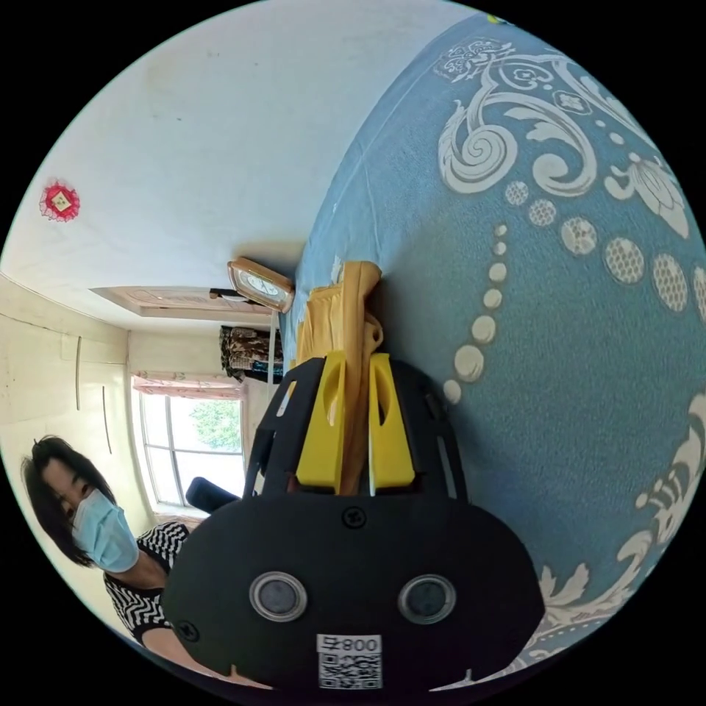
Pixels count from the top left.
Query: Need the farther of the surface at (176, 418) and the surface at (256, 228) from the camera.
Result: Between the surface at (176, 418) and the surface at (256, 228), the one lying at greater depth is the surface at (176, 418).
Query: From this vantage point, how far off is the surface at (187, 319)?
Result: The surface at (187, 319) appears at a camera distance of 190.1 cm.
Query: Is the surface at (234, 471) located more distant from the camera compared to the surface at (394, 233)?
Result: yep
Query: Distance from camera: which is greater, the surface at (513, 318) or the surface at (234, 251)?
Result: Of the two, the surface at (513, 318) and the surface at (234, 251), the farther is the surface at (234, 251).
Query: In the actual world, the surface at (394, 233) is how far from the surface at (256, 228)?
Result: The distance from the surface at (394, 233) to the surface at (256, 228) is 70.1 cm.
